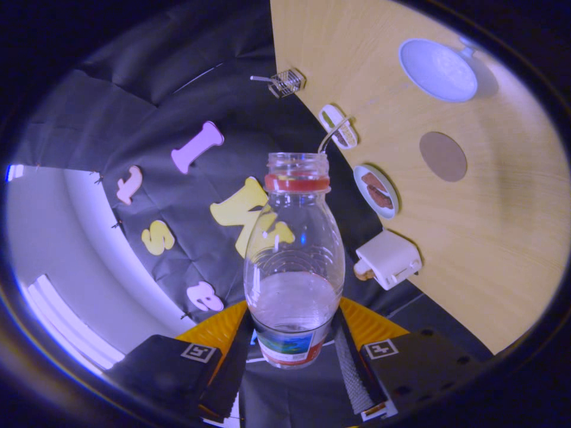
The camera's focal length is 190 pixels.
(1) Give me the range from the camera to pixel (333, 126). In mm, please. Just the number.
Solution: 562
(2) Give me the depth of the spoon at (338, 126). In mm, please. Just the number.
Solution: 532
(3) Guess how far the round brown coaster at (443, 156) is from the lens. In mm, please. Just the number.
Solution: 251
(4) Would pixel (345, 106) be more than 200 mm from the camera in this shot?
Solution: Yes
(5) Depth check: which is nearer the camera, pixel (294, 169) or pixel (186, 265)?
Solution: pixel (294, 169)
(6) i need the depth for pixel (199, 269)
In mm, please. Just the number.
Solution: 1000
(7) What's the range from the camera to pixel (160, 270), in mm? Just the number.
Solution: 1047
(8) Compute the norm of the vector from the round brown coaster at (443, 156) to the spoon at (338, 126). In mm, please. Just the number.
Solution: 359
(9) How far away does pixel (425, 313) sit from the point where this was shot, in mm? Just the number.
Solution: 641
